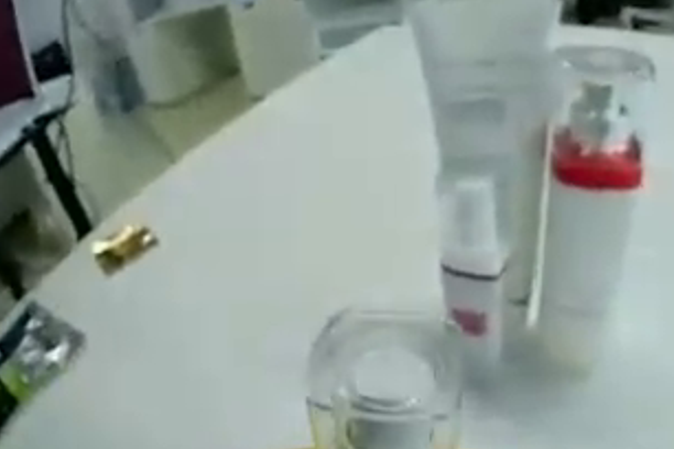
<question>Grasp planning: width of the small bottle seen at <474, 252> (cm)? Return JSON.</question>
<answer>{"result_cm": 2.5}</answer>
<question>Depth estimate for the small bottle seen at <474, 252>, please. Measure in cm. Return JSON.</question>
<answer>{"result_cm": 18.8}</answer>
